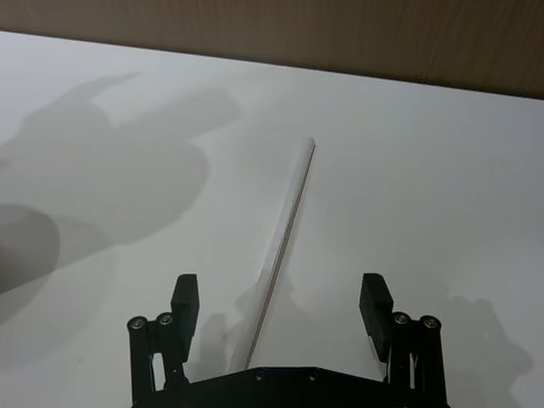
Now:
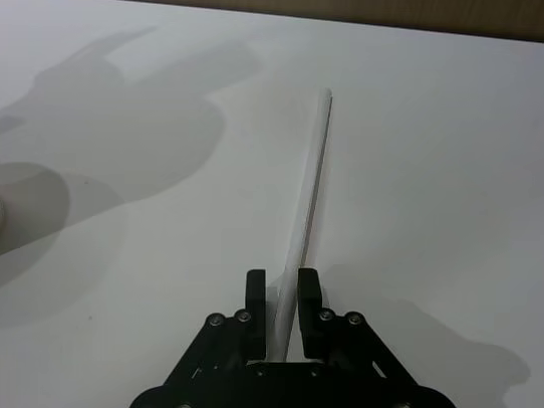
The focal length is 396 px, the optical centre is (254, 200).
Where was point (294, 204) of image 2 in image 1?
[274, 246]
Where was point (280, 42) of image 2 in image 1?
[259, 90]
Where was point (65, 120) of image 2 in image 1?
[54, 162]
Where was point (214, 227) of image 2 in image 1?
[199, 269]
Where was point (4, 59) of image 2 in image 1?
out of view
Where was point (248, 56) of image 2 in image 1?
[229, 103]
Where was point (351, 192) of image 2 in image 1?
[326, 235]
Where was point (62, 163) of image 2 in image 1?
[52, 205]
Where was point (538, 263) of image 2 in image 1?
[493, 301]
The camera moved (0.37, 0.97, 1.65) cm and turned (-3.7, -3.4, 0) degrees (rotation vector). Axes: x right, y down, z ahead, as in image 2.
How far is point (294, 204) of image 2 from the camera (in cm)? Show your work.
In image 1: (274, 246)
Lens distortion: small
Corrected for the turn = (274, 246) rotated by (3.7, 3.4, 0) degrees = (297, 220)
Shift in y = 220 − 204 = 16 px
Pixels from centre = 220 − 200 = 20 px
Depth = (focal length × move down − pixels from centre × move ahead) / shift = (396 × 0.97 − 20 × 1.65) / 16 = (384.12 − 33) / 16 = 351.12 / 16 = 21.9 cm
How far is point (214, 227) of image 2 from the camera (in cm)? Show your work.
In image 1: (199, 269)
Lens distortion: small
Corrected for the turn = (199, 269) rotated by (3.7, 3.4, 0) degrees = (223, 243)
Shift in y = 243 − 227 = 16 px
Pixels from centre = 243 − 200 = 43 px
Depth = (focal length × move down − pixels from centre × move ahead) / shift = (396 × 0.97 − 43 × 1.65) / 16 = (384.12 − 70.95) / 16 = 313.17 / 16 = 19.6 cm
